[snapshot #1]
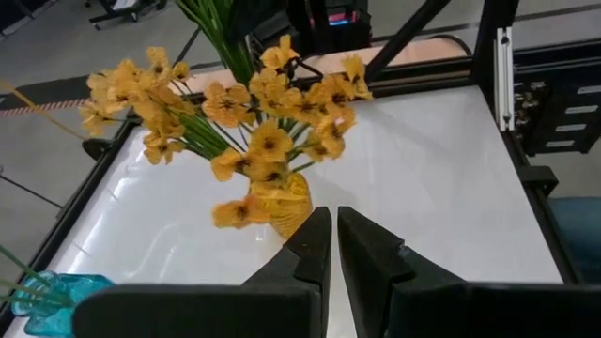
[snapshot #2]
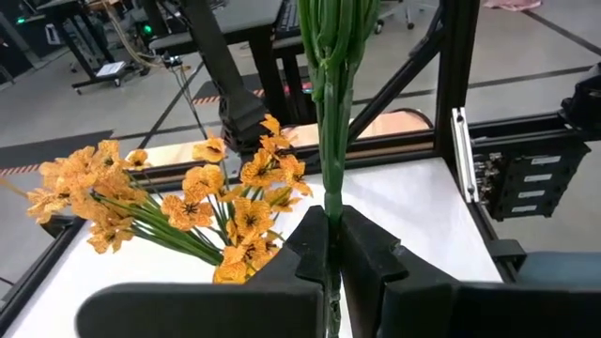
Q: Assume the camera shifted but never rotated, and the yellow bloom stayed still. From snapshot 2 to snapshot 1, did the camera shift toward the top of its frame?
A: No.
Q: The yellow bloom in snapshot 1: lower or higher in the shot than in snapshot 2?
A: Higher.
